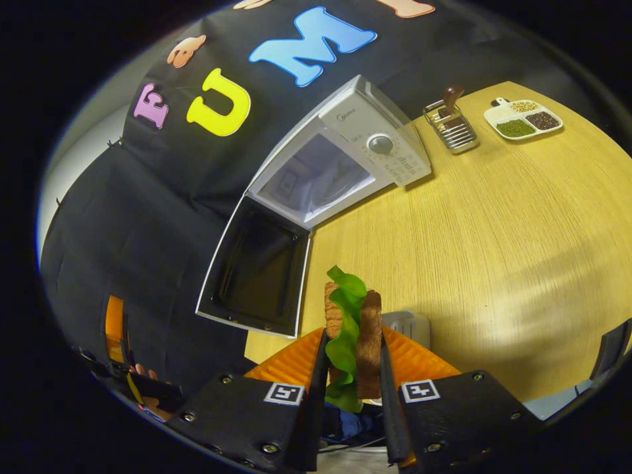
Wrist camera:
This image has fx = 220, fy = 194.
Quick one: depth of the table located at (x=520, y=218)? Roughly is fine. 0.18 m
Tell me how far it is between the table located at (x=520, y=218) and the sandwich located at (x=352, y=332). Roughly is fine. 0.27 m
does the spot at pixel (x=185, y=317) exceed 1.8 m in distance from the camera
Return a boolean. False
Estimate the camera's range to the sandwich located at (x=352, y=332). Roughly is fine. 0.11 m
